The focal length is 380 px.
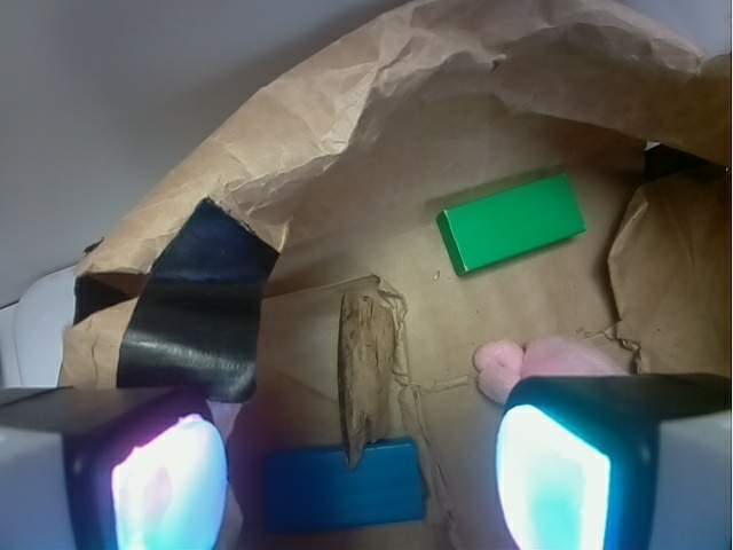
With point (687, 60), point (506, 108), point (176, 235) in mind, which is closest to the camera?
point (176, 235)

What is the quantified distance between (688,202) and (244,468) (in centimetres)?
23.9

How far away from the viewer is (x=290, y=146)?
0.260 ft

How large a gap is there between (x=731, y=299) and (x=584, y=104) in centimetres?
12.7

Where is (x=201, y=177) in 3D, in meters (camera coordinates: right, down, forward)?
(-0.030, -0.021, 0.077)

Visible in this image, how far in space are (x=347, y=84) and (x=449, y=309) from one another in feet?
0.387

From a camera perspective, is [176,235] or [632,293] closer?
[176,235]

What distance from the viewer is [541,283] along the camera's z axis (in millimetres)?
177

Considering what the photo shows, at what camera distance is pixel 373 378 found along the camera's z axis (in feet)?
0.478

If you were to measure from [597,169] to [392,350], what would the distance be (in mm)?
134

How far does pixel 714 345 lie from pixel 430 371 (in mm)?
143

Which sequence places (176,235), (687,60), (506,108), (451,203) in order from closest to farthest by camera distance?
(176,235), (687,60), (506,108), (451,203)

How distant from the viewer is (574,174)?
0.177 meters

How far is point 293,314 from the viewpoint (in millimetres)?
171

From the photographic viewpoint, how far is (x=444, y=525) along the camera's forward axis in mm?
153

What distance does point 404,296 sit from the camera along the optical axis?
0.176m

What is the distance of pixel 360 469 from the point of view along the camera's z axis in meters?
0.144

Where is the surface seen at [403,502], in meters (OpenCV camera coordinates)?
(0.021, 0.084, 0.140)

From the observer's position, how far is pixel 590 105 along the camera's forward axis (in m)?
0.134

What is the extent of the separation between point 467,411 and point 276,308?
9.7 centimetres

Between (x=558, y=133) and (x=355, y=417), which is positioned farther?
(x=558, y=133)

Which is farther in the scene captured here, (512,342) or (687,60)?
(512,342)

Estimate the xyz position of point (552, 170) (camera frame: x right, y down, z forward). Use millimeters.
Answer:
(98, -53, 176)
